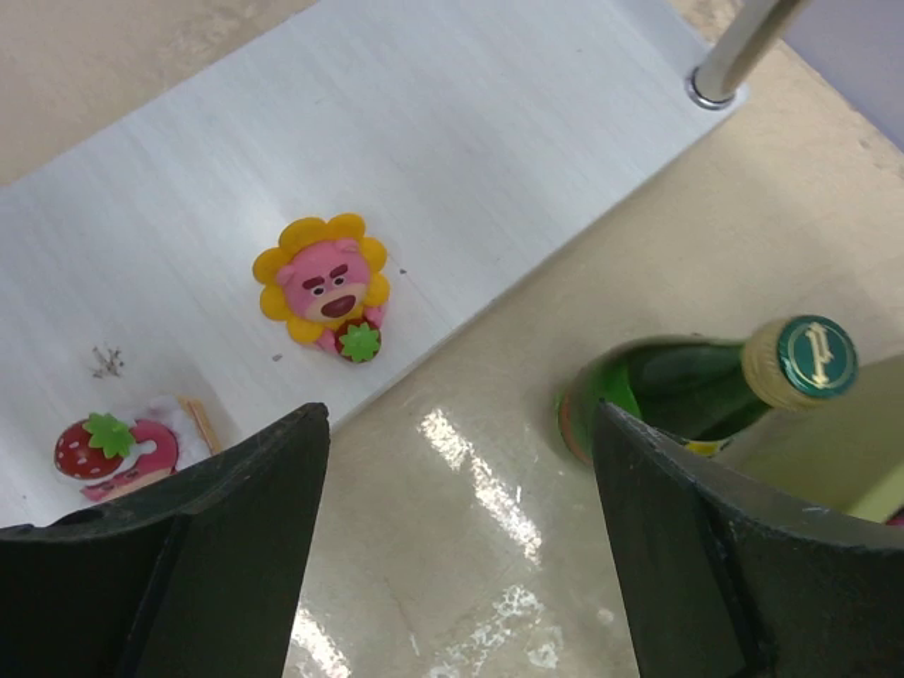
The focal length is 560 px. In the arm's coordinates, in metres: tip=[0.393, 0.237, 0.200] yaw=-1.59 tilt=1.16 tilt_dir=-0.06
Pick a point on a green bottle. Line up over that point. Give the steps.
Green bottle: at (698, 389)
Spot straight below the gripper: (433, 463)
Error right in the picture ~ 0.089 m
Error up in the picture ~ 0.017 m
Picture right, in the arm's axes = (cos(yaw), sin(yaw)) = (cos(-1.59), sin(-1.59)) = (-0.019, -1.000)
Picture up, in the arm's axes = (-sin(yaw), cos(yaw)) = (1.000, -0.019)
Move = error right * picture right + error up * picture up = 0.089 * (-0.019, -1.000) + 0.017 * (1.000, -0.019) = (0.015, -0.089) m
New position = tip + move = (0.393, 0.237) + (0.015, -0.089) = (0.408, 0.148) m
Length of the move = sqrt(0.015**2 + (-0.089)**2) = 0.090 m
Lined up before moving (within 0.02 m)? 0.090 >= 0.02, so no
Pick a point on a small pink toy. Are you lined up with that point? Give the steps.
Small pink toy: at (325, 283)
Spot straight below the gripper: (433, 463)
Error right in the picture ~ -0.048 m
Error up in the picture ~ 0.061 m
Picture right, in the arm's axes = (cos(yaw), sin(yaw)) = (cos(-1.59), sin(-1.59)) = (-0.019, -1.000)
Picture up, in the arm's axes = (-sin(yaw), cos(yaw)) = (1.000, -0.019)
Move = error right * picture right + error up * picture up = -0.048 * (-0.019, -1.000) + 0.061 * (1.000, -0.019) = (0.062, 0.047) m
New position = tip + move = (0.393, 0.237) + (0.062, 0.047) = (0.455, 0.284) m
Length of the move = sqrt(0.062**2 + 0.047**2) = 0.078 m
Lined up (within 0.02 m)? 0.078 >= 0.02, so no
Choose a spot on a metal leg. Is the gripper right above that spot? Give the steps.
Metal leg: at (714, 92)
Spot straight below the gripper: (433, 463)
Error right in the picture ~ 0.151 m
Error up in the picture ~ 0.201 m
Picture right, in the arm's axes = (cos(yaw), sin(yaw)) = (cos(-1.59), sin(-1.59)) = (-0.019, -1.000)
Picture up, in the arm's axes = (-sin(yaw), cos(yaw)) = (1.000, -0.019)
Move = error right * picture right + error up * picture up = 0.151 * (-0.019, -1.000) + 0.201 * (1.000, -0.019) = (0.198, -0.155) m
New position = tip + move = (0.393, 0.237) + (0.198, -0.155) = (0.591, 0.082) m
Length of the move = sqrt(0.198**2 + (-0.155)**2) = 0.251 m
Lined up (within 0.02 m)? 0.251 >= 0.02, so no
